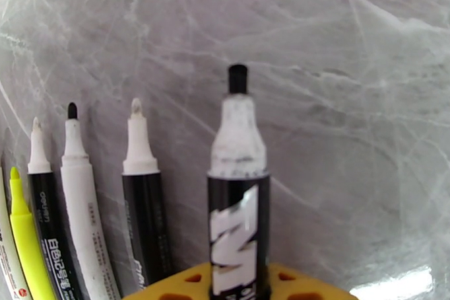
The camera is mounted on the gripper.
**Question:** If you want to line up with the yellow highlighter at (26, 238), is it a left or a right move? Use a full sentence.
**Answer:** The lateral correction needed for the yellow highlighter at (26, 238) is to the left.

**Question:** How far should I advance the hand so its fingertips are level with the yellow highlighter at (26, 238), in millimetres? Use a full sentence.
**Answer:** Looking down the gripper's axis, the fingertips are behind the yellow highlighter at (26, 238) by 9 millimetres.

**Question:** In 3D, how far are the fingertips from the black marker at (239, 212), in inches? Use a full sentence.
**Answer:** The separation between the fingertips and the black marker at (239, 212) measures 1.8 inches.

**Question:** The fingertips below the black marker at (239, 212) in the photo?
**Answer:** Yes.

